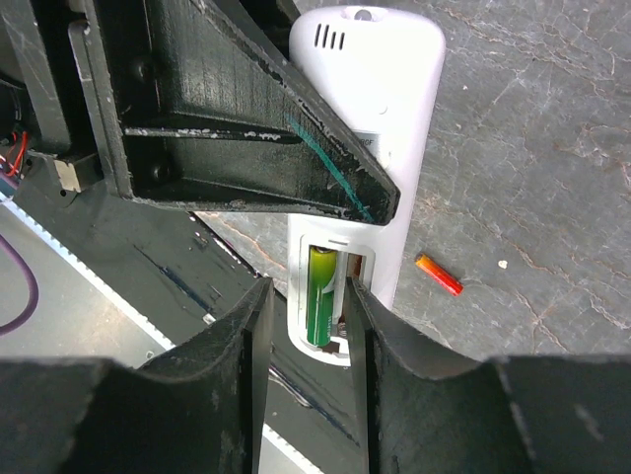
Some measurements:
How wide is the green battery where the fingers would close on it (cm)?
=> around 1.0 cm
